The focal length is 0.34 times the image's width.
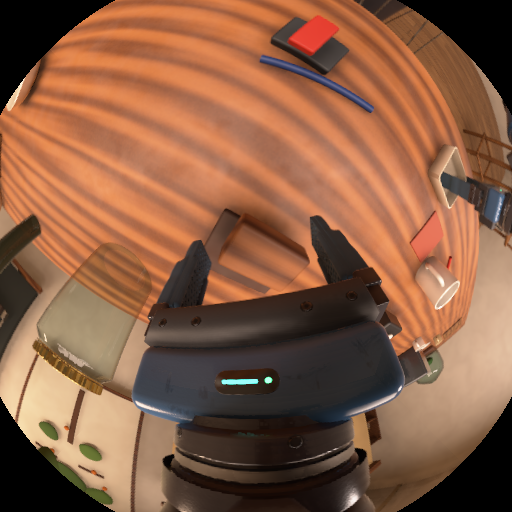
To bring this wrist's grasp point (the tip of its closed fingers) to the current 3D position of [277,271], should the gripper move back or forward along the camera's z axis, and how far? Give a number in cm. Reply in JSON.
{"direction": "forward", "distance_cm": 4.7}

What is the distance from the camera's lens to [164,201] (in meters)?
0.219

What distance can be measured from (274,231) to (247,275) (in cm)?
5.9

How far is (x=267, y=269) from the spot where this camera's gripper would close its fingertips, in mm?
55

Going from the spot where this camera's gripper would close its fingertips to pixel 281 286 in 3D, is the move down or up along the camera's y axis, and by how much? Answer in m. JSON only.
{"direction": "down", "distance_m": 0.051}

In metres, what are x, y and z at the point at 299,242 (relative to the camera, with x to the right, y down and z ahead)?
(0.066, -0.020, 0.260)

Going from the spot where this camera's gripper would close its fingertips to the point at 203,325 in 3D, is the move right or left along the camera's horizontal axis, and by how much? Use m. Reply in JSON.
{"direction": "left", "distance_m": 0.021}

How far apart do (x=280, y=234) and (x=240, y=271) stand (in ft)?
0.205

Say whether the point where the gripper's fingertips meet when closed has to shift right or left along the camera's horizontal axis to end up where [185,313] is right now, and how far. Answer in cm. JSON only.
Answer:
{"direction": "left", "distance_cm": 3.2}

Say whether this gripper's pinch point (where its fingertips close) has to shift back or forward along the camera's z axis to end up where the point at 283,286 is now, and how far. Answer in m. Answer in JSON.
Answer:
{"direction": "forward", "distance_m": 0.061}

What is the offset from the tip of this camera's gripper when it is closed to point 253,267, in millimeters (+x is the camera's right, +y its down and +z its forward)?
(-4, 26, 44)

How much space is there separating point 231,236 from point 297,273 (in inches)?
3.43

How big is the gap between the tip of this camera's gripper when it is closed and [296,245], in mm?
70

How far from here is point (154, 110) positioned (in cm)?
14.3

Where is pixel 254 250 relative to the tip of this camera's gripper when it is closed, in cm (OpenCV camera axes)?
(-0.3, 0.7, 3.0)

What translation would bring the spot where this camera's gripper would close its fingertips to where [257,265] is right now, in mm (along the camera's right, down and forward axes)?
(1, 23, 42)

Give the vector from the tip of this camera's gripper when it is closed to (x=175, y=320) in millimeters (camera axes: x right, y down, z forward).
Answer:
(-36, 41, -86)

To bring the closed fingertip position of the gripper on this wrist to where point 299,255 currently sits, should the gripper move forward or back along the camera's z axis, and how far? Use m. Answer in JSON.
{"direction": "forward", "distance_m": 0.037}

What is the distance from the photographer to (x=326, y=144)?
17.7 centimetres

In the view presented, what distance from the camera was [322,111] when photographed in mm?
152
